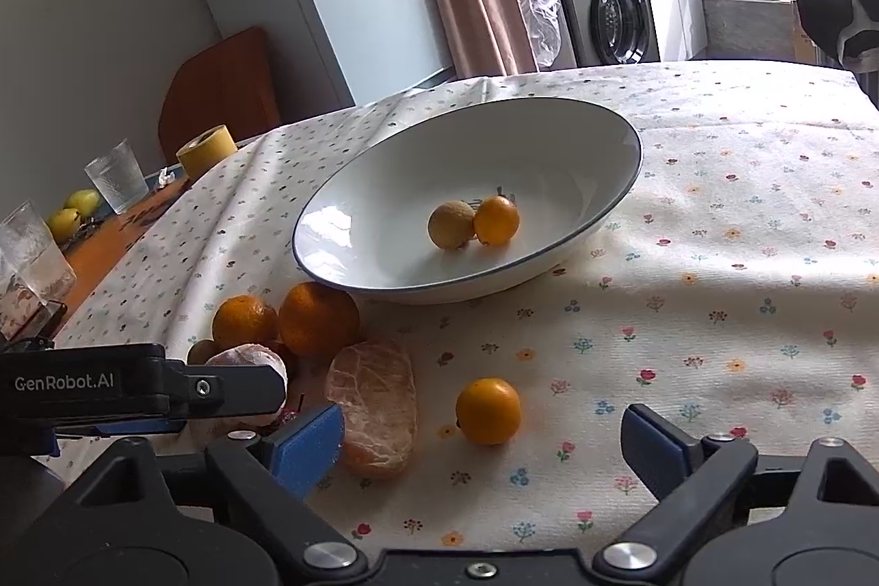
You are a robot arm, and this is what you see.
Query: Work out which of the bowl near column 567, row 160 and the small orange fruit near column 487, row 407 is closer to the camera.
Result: small orange fruit
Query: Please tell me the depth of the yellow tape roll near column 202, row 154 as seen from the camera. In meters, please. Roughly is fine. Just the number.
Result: 0.58
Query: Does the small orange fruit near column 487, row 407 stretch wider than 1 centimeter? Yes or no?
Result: Yes.
